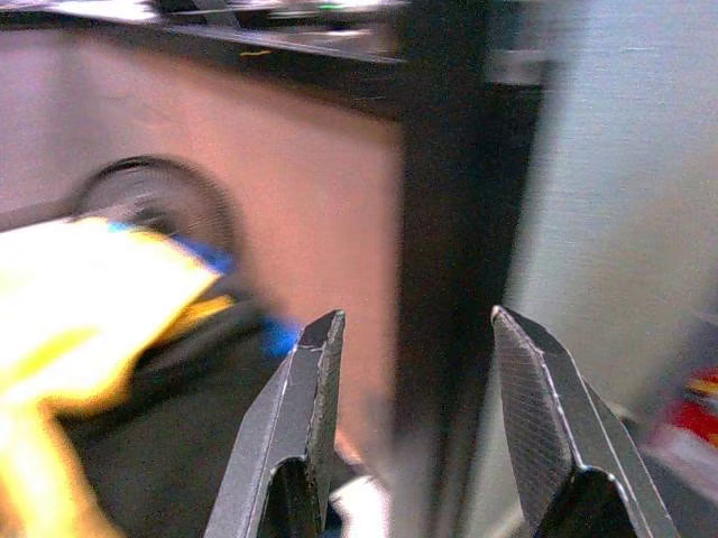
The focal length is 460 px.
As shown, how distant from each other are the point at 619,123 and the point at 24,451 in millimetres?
392

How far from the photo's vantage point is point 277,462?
0.213 ft

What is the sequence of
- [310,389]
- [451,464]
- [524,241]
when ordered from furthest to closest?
[451,464], [524,241], [310,389]

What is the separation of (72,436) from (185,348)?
0.053 m

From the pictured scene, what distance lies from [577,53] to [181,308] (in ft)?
0.926

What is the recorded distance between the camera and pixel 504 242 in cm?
35.3

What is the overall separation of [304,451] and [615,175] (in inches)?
14.71

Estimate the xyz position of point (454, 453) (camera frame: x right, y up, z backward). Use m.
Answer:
(0.102, -0.204, -0.496)

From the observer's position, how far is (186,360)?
20.1 cm

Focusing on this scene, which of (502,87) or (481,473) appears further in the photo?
(481,473)

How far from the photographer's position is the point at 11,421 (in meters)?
0.165

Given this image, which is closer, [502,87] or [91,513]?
[91,513]

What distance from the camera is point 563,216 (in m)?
0.357

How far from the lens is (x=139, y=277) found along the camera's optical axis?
0.211 m

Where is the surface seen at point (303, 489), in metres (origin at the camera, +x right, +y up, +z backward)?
(-0.009, -0.034, -0.069)

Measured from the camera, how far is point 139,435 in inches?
7.26

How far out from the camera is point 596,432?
0.069 meters
